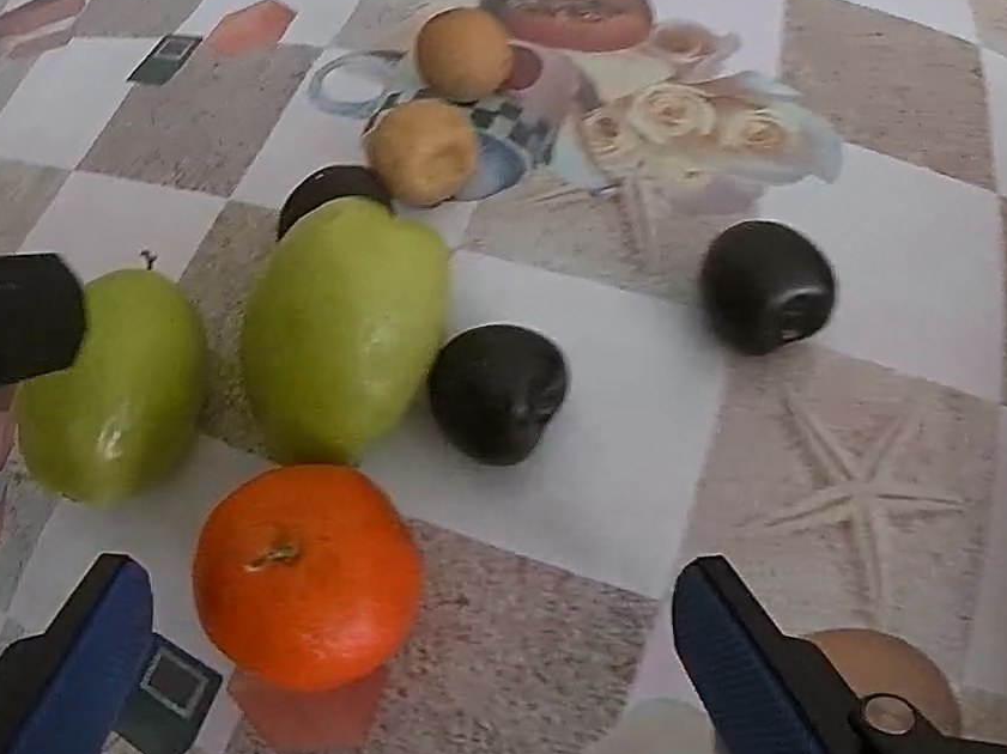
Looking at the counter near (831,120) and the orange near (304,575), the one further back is the counter.
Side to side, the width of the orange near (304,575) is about 38 mm.
